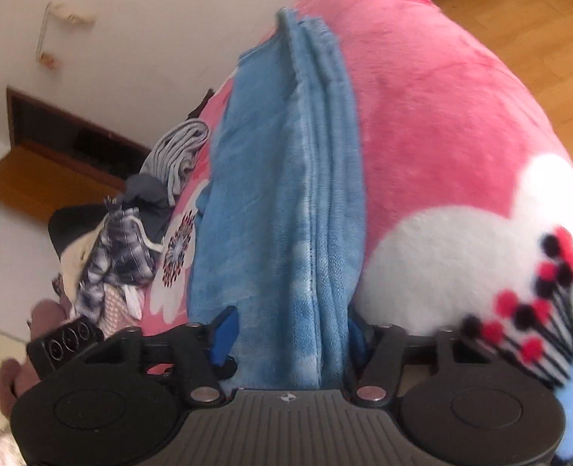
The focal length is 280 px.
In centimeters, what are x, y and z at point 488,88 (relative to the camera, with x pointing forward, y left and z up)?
(11.7, -11.5, 8.4)

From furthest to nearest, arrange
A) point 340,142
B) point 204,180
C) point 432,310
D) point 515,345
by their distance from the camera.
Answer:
point 204,180
point 340,142
point 432,310
point 515,345

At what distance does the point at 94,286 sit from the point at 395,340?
0.589 m

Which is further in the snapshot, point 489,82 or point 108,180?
point 108,180

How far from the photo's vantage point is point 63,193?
1.942 metres

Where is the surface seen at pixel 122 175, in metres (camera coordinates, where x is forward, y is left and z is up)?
(2.405, 1.593, 0.573)

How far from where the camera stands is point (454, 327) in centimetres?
9.1

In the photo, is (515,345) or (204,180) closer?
(515,345)

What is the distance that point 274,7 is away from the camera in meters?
1.065

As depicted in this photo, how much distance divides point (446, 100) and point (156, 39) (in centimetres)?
164.9

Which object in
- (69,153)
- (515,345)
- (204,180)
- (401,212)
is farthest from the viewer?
(69,153)

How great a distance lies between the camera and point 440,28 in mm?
160

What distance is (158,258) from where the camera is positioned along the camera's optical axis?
0.533 meters

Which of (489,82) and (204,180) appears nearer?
(489,82)

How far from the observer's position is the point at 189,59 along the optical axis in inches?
51.94

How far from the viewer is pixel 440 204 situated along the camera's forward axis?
4.53 inches

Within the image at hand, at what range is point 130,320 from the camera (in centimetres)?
53.9

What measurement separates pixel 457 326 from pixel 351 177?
0.097 meters

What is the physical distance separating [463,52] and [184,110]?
182.3 centimetres

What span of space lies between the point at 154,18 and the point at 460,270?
168.1 centimetres

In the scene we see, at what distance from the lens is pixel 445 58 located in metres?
0.143

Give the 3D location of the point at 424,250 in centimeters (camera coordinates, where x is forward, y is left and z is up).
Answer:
(11.3, -6.0, -0.7)

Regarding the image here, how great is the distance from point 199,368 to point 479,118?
0.531 ft
